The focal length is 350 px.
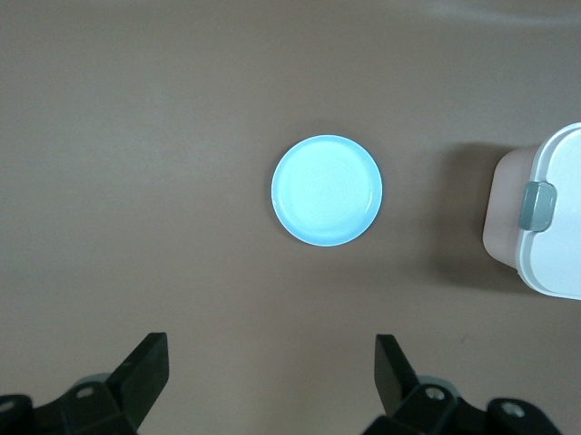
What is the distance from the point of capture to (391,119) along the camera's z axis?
59.6cm

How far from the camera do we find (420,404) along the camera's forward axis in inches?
3.96

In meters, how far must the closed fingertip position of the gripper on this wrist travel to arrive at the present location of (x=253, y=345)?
0.501

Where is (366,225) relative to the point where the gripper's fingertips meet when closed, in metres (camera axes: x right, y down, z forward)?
(0.135, -0.056, 0.438)

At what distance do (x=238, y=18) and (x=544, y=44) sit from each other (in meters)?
0.514

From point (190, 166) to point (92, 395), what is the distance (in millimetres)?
526

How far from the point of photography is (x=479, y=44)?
586 millimetres

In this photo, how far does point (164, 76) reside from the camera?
22.71 inches

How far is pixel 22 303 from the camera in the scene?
0.611m

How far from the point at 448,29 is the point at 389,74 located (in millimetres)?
121

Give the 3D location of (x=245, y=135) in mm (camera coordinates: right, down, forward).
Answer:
(-80, -145, 592)

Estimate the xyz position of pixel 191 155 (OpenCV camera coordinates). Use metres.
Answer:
(-0.173, -0.111, 0.593)

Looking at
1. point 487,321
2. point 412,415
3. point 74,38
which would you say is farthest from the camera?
point 487,321

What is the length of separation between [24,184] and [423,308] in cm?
72.6

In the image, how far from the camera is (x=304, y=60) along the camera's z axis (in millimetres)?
581

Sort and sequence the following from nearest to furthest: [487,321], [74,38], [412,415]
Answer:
[412,415], [74,38], [487,321]

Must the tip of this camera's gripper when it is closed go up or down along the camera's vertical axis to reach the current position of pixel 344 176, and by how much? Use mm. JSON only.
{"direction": "up", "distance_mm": 139}

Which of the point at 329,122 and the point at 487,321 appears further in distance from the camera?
the point at 487,321

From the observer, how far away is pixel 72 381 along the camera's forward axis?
630mm

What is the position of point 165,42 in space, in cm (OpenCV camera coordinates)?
(-20.9, -29.4, 57.1)

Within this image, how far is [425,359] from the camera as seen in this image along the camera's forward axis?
2.122ft

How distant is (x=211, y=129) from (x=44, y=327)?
0.460 meters

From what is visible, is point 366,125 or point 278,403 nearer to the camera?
point 366,125

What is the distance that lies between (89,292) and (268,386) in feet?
1.185

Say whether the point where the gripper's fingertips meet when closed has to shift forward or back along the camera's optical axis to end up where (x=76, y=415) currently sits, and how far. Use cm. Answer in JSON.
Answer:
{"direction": "back", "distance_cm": 7.0}

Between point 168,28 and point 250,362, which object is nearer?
point 168,28

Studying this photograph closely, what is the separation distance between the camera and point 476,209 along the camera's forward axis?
618 millimetres
